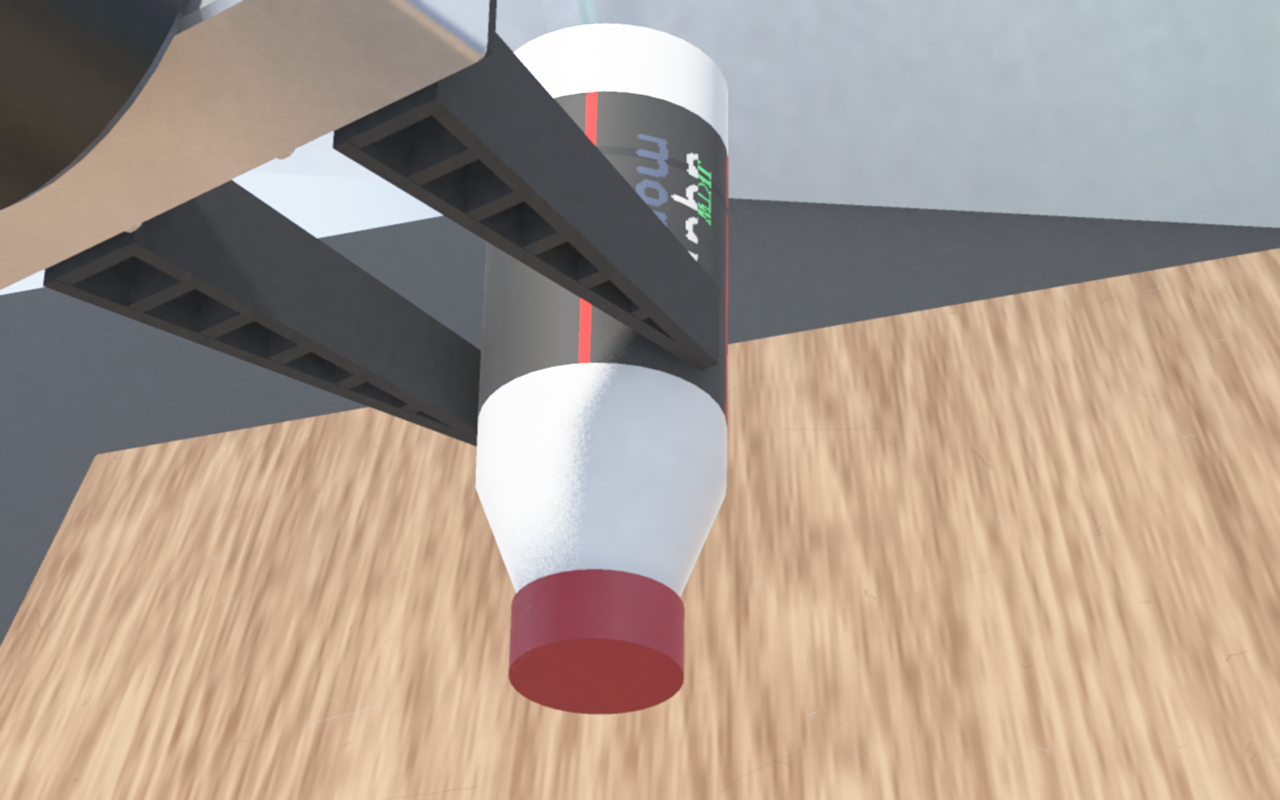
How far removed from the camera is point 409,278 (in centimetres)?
456.0

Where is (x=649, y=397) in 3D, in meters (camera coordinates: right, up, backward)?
(0.002, 0.000, -0.578)

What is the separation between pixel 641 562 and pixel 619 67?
9.7cm

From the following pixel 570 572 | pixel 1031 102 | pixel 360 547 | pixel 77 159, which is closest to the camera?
pixel 77 159

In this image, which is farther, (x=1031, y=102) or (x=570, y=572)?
(x=1031, y=102)

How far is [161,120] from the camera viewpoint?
0.512 metres

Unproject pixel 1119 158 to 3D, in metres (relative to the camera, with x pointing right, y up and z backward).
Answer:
(0.594, 0.299, -4.173)

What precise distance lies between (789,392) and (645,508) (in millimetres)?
708

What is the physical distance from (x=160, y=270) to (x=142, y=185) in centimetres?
4.0

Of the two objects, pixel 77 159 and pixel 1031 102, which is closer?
pixel 77 159

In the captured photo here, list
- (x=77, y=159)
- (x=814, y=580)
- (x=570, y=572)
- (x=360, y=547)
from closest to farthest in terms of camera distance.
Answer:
(x=77, y=159) → (x=570, y=572) → (x=814, y=580) → (x=360, y=547)

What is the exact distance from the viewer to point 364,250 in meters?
4.734

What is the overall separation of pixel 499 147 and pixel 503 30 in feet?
14.103

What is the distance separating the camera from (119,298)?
566mm

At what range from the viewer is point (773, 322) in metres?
4.085

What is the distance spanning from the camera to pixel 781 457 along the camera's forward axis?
1.215 m

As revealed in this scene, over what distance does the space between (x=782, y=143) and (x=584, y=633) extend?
3.991 metres

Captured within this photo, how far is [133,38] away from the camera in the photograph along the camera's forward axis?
48.3 centimetres

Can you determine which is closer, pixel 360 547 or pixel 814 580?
pixel 814 580

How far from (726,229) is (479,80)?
9.9 cm

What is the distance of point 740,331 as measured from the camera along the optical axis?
407.7cm

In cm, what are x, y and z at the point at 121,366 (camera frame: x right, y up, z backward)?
(-68.3, 4.4, -443.2)

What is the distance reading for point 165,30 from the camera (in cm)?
48.6
